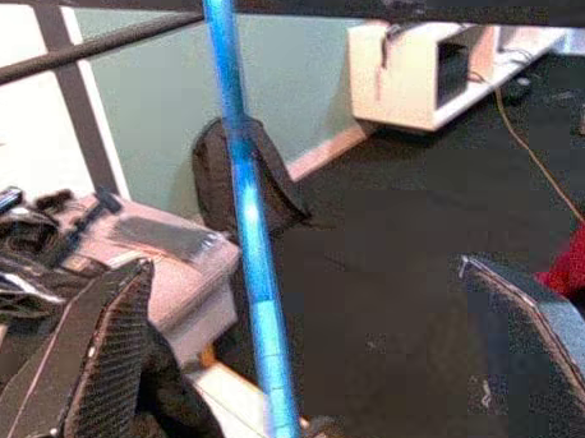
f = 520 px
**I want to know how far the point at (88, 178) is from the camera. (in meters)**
1.245 m.

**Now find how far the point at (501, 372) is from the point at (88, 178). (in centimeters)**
127.6 cm.

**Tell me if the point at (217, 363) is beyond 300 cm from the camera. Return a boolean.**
False

